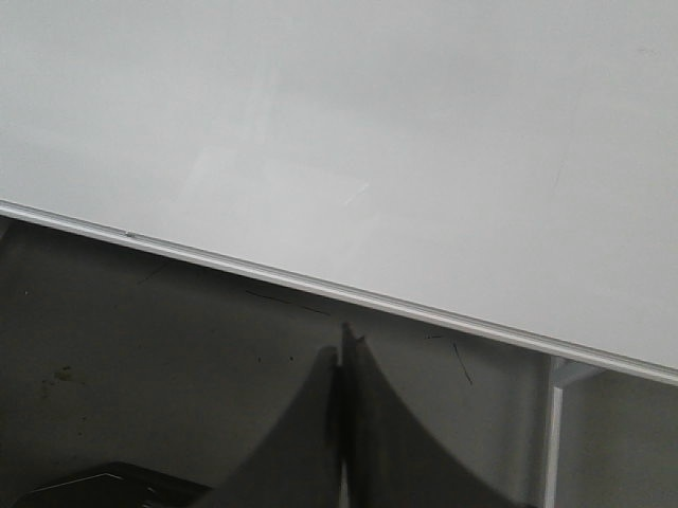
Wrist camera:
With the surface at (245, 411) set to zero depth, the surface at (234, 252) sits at -60.6 centimetres.
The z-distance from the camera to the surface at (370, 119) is 38.3 centimetres.
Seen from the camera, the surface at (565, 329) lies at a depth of 43.8 centimetres.
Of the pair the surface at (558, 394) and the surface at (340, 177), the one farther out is the surface at (558, 394).
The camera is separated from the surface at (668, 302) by 40.5 centimetres.
